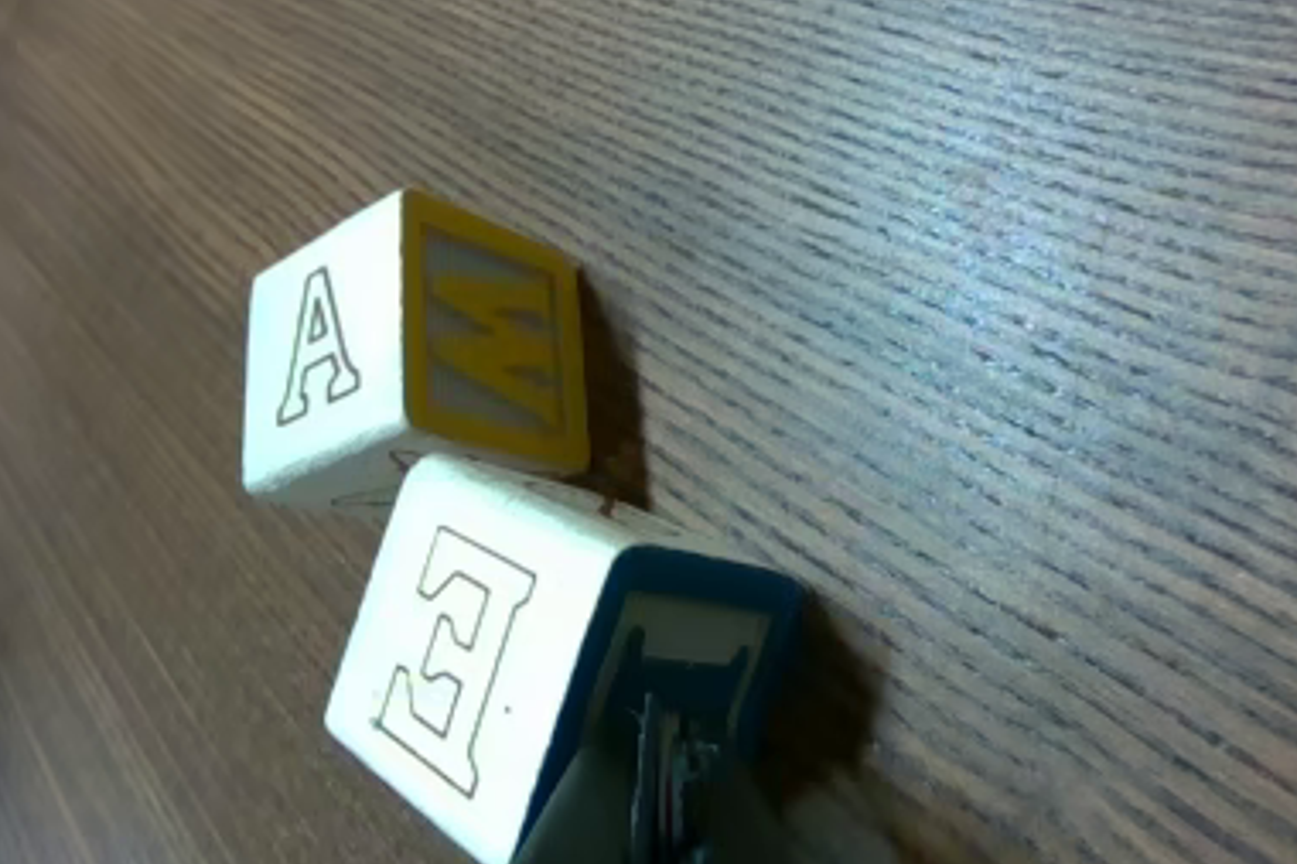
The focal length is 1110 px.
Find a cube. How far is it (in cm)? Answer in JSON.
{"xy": [418, 312], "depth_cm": 12.2}
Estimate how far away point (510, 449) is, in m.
0.126
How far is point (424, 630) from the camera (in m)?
0.105
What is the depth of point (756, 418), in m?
0.124
